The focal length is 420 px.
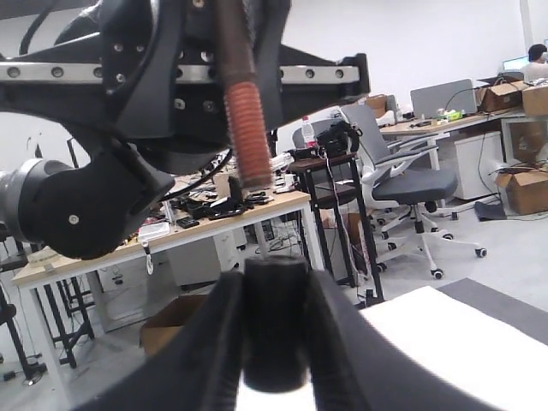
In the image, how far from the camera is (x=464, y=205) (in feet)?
11.118

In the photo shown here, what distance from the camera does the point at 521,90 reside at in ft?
10.907

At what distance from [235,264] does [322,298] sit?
333.9 centimetres

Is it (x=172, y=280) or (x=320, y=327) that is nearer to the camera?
(x=320, y=327)

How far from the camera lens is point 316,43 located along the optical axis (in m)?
4.323

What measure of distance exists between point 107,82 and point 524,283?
2402 mm

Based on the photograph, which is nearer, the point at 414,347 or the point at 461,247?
the point at 414,347

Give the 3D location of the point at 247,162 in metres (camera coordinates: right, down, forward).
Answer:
(-0.007, -0.006, 0.107)

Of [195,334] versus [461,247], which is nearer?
[195,334]

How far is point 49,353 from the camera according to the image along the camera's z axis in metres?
1.705

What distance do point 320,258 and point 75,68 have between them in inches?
73.19

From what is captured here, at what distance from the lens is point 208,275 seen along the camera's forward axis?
3100 millimetres

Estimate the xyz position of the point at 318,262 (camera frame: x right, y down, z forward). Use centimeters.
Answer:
(20.3, 36.0, 195.7)

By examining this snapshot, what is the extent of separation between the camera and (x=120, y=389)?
6.5 centimetres

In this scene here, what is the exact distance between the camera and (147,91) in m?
0.150

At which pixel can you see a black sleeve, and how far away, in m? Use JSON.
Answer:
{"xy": [274, 330], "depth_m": 0.108}

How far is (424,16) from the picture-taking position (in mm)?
4550
